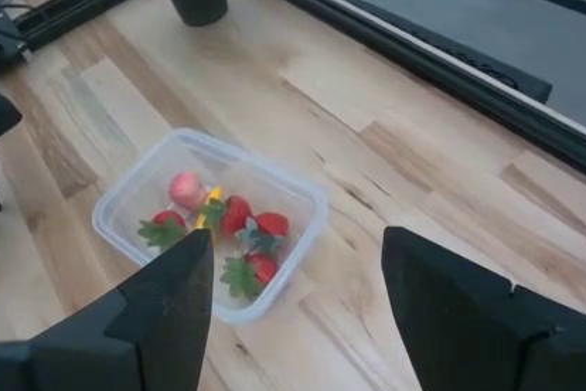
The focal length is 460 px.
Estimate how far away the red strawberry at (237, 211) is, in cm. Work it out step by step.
Physical size ≈ 3.2 cm
Edges: (231, 234), (241, 197)
Size in pixels = √((241 − 231)² + (234 − 197)²) = 38 px
Distance from the camera = focal length × physical size ÷ size in pixels = 460 × 3.2 ÷ 38 = 38.7 cm
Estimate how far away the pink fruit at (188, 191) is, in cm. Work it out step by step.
Physical size ≈ 3.4 cm
Edges: (174, 177), (201, 204)
Size in pixels = √((201 − 174)² + (204 − 177)²) = 38 px
Distance from the camera = focal length × physical size ÷ size in pixels = 460 × 3.4 ÷ 38 = 41.2 cm
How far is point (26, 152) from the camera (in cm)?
52.1
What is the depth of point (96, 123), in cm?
52.6
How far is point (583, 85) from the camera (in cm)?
156.2
